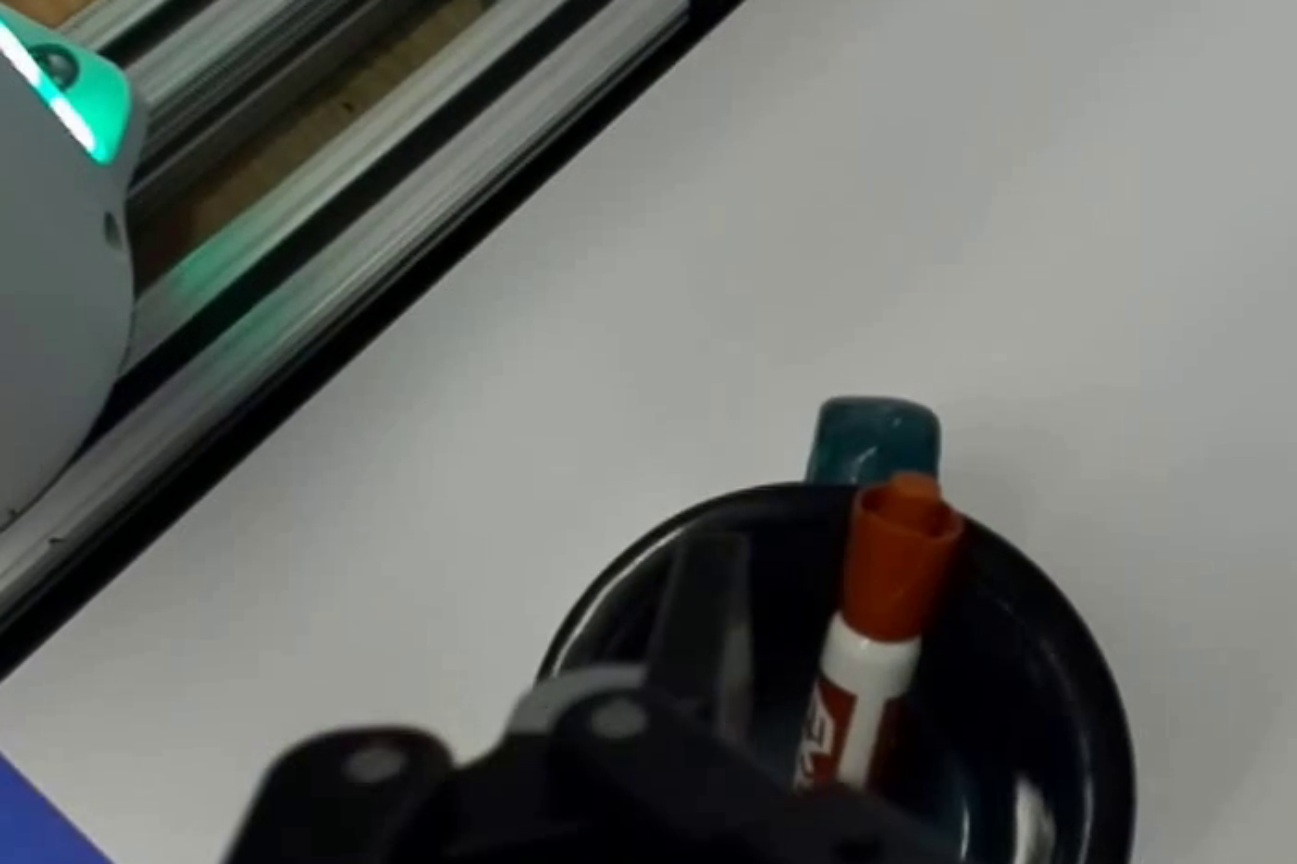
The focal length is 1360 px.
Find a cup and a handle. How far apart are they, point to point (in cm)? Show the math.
Cup: at (1020, 668), depth ≈ 24.0 cm
Handle: at (872, 441), depth ≈ 26.2 cm
Offset in the image plane ≈ 4.8 cm
Depth offset = 26.2 - 24.0 = 2.2 cm
Total distance = √(offset in the image plane² + depth offset²) = √(4.8² + 2.2²) = 5.3 cm
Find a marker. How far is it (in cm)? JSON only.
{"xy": [872, 641], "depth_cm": 23.0}
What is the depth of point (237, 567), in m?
0.321
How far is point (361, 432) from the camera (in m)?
0.336
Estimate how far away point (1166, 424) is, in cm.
36.1
